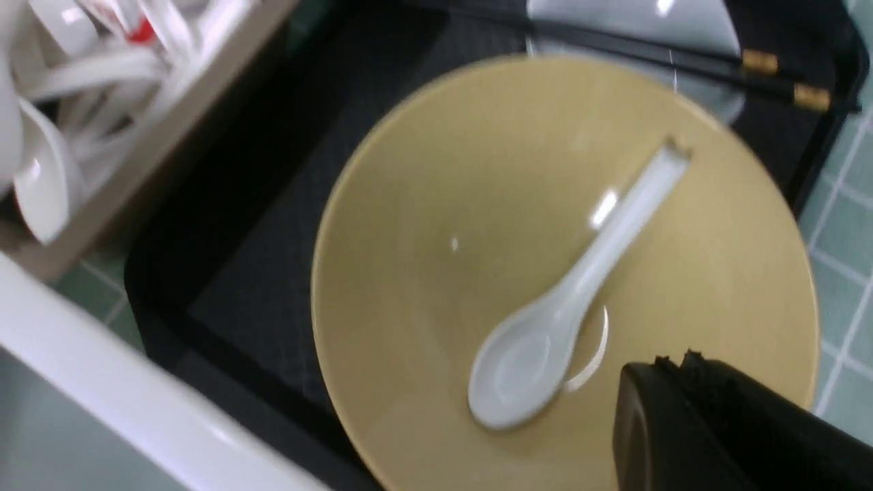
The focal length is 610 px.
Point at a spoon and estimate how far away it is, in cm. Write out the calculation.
Pixel: (532, 348)
Edges: (481, 424), (675, 143)
Apparent size = √((675 - 481)² + (424 - 143)²) = 341 px
Actual size ≈ 17.4 cm
Distance = focal length × actual size / apparent size = 610 × 17.4 / 341 = 31.1 cm
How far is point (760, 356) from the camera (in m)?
0.284
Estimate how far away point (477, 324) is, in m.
0.341
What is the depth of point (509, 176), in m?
0.337
